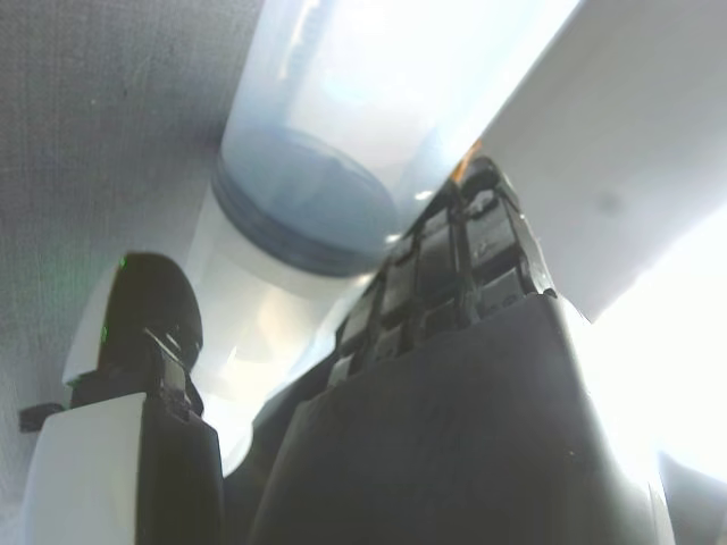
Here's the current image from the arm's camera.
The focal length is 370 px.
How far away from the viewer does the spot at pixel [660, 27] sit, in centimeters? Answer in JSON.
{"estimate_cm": 38.8}

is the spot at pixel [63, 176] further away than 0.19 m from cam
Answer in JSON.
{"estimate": false}

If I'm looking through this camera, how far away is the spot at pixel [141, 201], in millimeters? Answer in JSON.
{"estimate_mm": 118}

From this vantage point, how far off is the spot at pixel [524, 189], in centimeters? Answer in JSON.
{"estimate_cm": 52.9}

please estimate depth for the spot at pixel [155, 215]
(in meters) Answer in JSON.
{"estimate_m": 0.126}

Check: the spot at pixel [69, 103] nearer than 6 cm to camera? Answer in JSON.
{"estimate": false}

